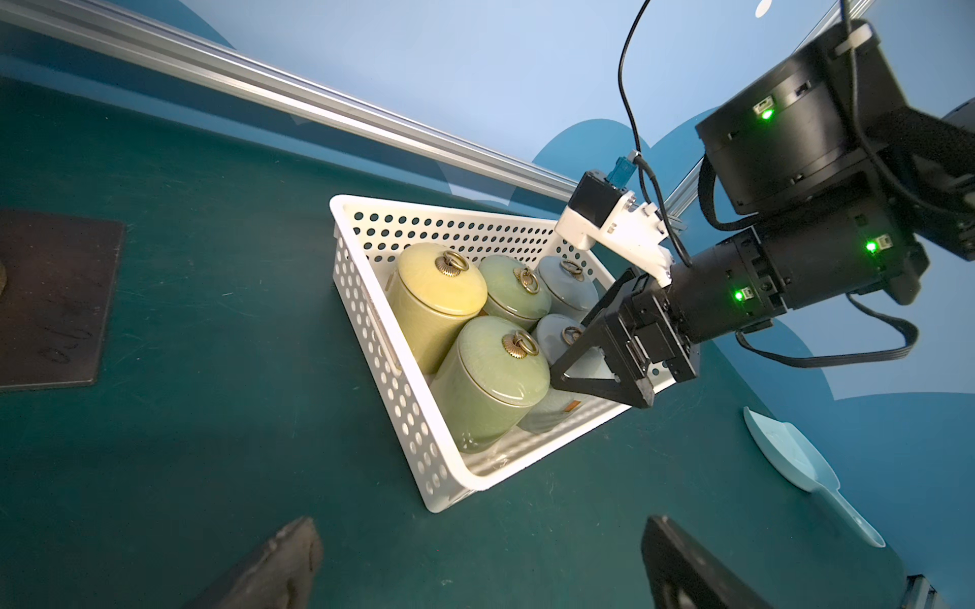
Distance from the fingertips to the yellow canister at pixel (437, 296): 18.1 cm.
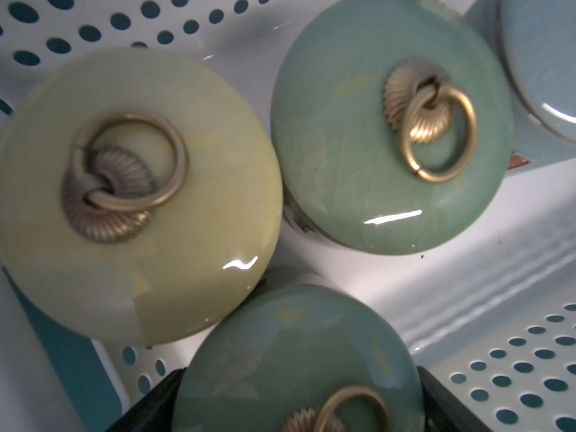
Distance from the fingertips to the pale yellow canister at pixel (135, 194): 8.0 cm.
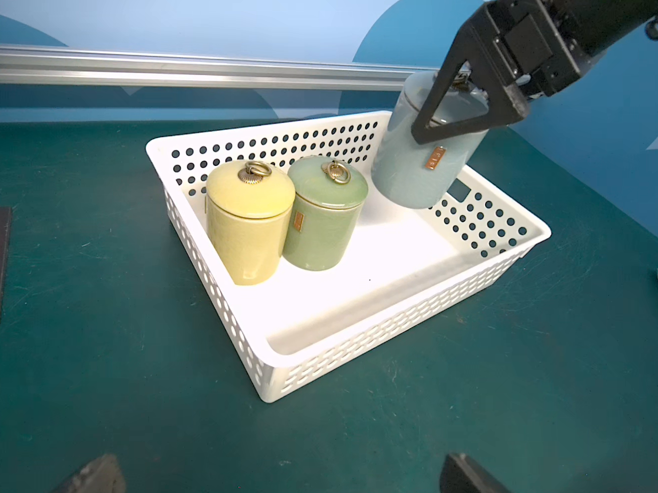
Distance from the fingertips to the blue canister at pixel (415, 169): 26.7 cm.
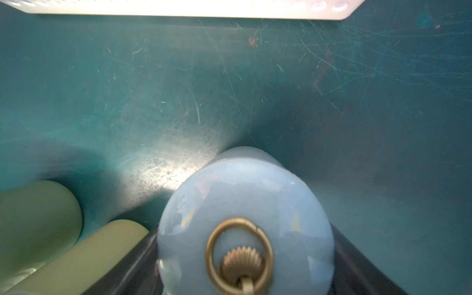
Distance from the fingertips to the pale-blue ceramic tea canister at pixel (243, 199): 3.8 cm.
